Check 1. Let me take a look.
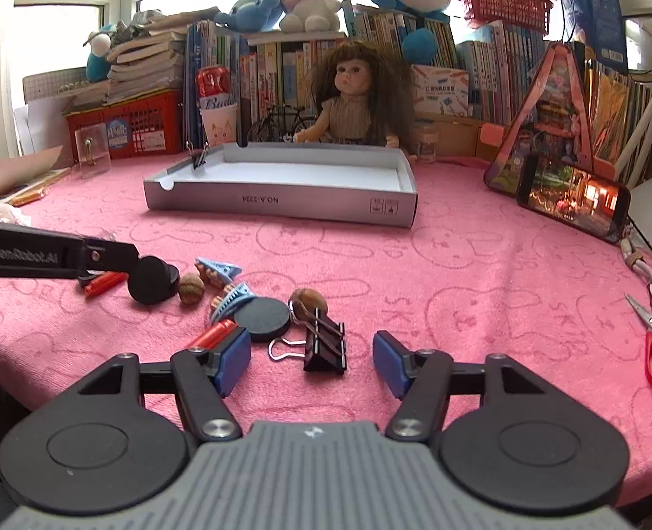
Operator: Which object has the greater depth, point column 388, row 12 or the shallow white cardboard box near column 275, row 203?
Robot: point column 388, row 12
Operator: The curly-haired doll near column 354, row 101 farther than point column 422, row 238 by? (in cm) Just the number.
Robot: 21.6
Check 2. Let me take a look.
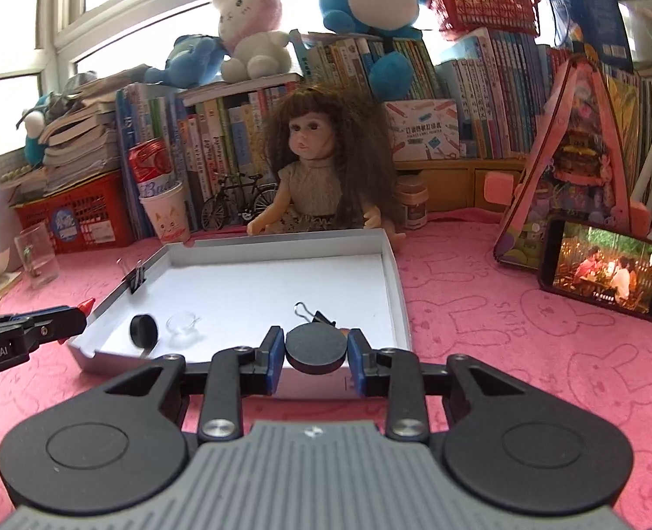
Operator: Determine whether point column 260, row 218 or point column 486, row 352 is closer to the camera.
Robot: point column 486, row 352
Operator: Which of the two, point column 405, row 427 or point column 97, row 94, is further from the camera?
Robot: point column 97, row 94
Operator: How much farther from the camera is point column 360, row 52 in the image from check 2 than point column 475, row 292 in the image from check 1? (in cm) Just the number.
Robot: 24.7
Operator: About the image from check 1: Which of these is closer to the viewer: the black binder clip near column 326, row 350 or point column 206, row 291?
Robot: black binder clip near column 326, row 350
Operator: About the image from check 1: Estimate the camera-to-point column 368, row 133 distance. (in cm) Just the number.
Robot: 52.6
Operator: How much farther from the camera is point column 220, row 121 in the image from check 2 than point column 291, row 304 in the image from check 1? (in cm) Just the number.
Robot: 31.2
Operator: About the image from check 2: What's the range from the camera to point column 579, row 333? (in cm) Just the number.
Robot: 22.7
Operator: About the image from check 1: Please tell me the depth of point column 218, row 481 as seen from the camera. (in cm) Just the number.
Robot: 4.1
